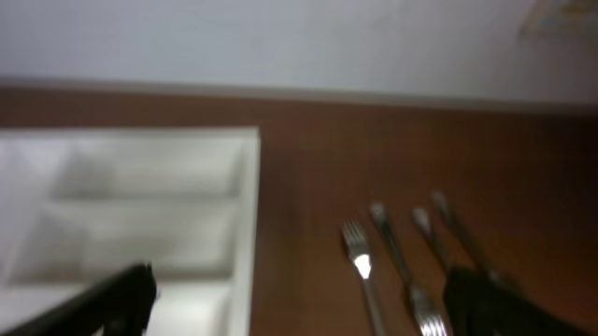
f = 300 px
what's the forward distance to the fork at <358, 248> from the fingertips along the gripper's axis
No need to be exact.

24 cm

How far laterally do the gripper fingers have to travel to be aligned with the fork at <358, 248>? No need to be exact.

Right by 8 cm

